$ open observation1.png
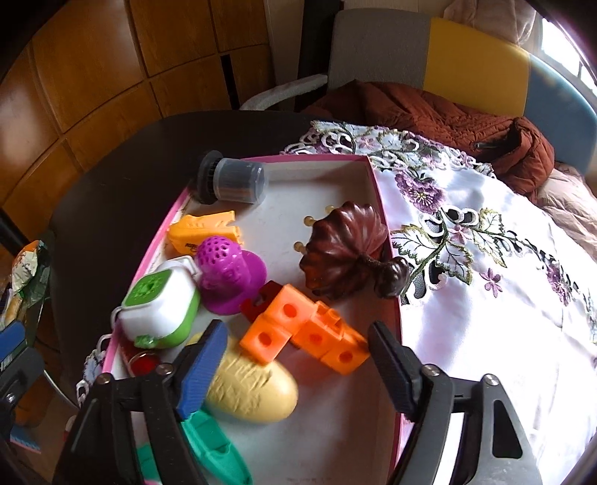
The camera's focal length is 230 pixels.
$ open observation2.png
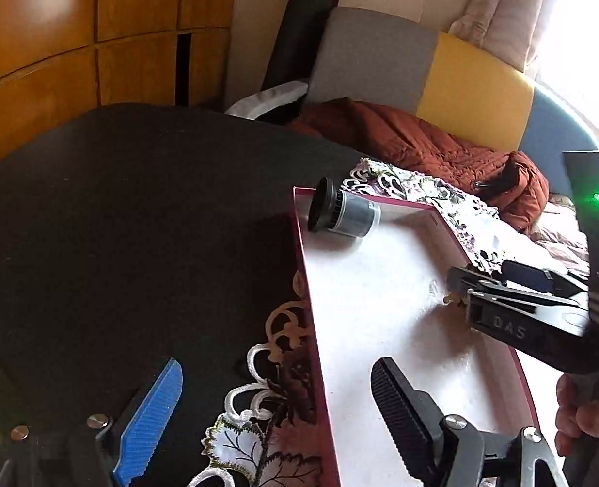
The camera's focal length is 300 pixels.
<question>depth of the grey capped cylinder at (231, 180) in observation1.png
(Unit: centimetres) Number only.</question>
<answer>19.6</answer>
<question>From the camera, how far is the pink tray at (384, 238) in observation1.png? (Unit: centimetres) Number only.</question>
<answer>13.9</answer>
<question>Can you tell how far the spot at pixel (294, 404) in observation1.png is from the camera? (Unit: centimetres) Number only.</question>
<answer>10.8</answer>
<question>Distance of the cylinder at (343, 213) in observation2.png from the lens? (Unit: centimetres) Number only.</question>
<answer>28.9</answer>
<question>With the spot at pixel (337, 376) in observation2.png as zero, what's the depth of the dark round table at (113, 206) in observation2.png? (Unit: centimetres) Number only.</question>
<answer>9.8</answer>
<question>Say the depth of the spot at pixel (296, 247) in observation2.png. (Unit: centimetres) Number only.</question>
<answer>27.2</answer>
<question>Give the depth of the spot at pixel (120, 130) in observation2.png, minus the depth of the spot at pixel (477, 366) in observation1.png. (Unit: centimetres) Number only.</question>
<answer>34.0</answer>
